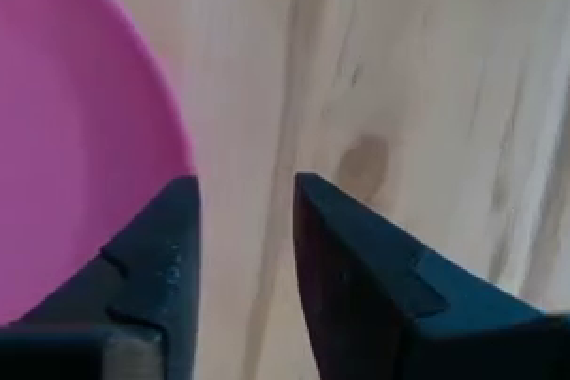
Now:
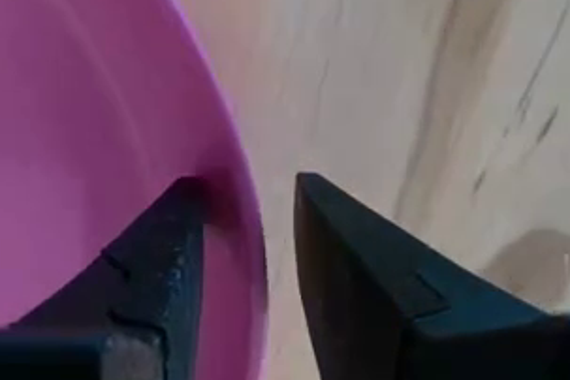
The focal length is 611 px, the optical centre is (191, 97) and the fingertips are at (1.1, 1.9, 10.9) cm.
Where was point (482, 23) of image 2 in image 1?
[312, 17]
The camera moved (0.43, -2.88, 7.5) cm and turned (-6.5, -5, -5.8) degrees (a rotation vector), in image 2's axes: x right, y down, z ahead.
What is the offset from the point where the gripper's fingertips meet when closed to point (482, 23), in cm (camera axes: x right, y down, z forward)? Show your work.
Match in image 1: (312, 17)
Lens distortion: small
With the camera's turn undone = (312, 17) rotated by (6.5, 5, 5.8) degrees = (383, -41)
Disparity in x = 383 - 482 = -99 px
Pixels from centre = 383 - 191 = 192 px
Depth = (focal length · move right - pixels from centre · move ahead) / disparity = (611 · 0.43 - 192 · 7.5) / (-99) = (262.73 - 1440) / (-99) = -1177.27 / (-99) = 11.9 cm
Right of the camera = (x - centre x) · depth / focal length = (482 - 191) · 11.9 / 611 = 5.7 cm
Down from the camera = (y - centre y) · depth / focal length = (23 - 97) · 11.9 / 611 = -1.4 cm
From the fingertips = (right, down, depth) - fingertips = (5.7, -1.4, 11.9) - (1.1, 1.9, 10.9) = (4.6, -3.3, 1.0) cm
Between the fingers? no
